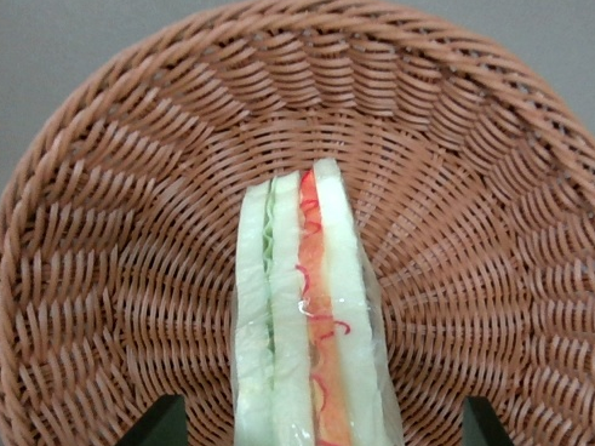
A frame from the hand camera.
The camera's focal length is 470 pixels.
- if the hand moves 1.5in straight ahead, does it still fall short of the basket at 518,236
Answer in JSON.
- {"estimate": true}
- Does the basket at 518,236 appear on the left or right relative to the tool tip? Answer in JSON.
- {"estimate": "right"}
- Looking at the wrist feed, should the fingers be moved up or down to point at the sandwich at 314,356? Answer in JSON.
- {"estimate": "up"}
- Along the hand's up/down axis, how far is the basket at 518,236 from the gripper's pointing line? Give it in inches. Answer in JSON. Count down as positive.
- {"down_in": -1.9}
